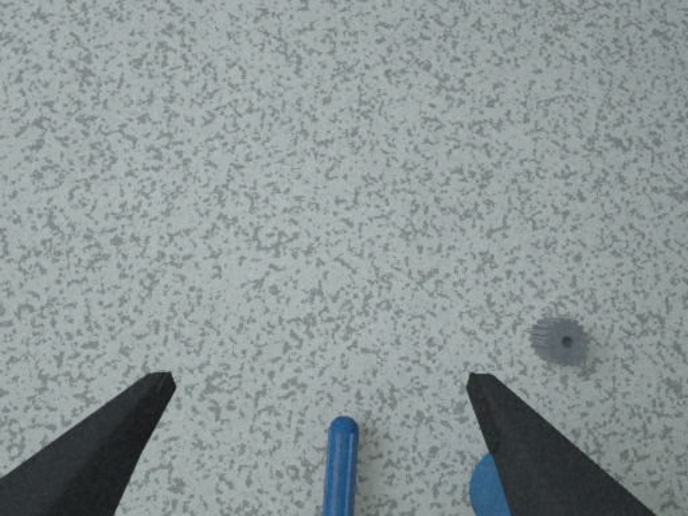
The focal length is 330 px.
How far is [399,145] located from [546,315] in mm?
141

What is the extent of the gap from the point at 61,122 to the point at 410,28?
231 mm

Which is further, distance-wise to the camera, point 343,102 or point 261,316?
point 343,102

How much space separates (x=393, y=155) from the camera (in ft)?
0.70

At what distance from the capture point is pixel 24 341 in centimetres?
18.4

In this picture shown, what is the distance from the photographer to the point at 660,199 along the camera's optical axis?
22.0 centimetres

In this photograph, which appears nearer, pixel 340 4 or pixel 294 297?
pixel 294 297

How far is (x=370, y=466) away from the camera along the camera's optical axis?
0.19 meters

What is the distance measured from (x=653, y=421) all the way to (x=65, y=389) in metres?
0.34

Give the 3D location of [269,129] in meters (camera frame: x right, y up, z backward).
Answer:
(-0.047, 0.081, -0.209)

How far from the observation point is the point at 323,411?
0.621 ft

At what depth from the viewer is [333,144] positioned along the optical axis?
0.21 meters

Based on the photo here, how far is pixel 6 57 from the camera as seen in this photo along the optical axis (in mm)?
204

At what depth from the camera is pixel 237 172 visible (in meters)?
0.20

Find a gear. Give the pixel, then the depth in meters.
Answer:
(551, 340), 0.188 meters

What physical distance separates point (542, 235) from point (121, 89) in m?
0.28

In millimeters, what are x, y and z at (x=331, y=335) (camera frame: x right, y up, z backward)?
(-8, -46, -195)
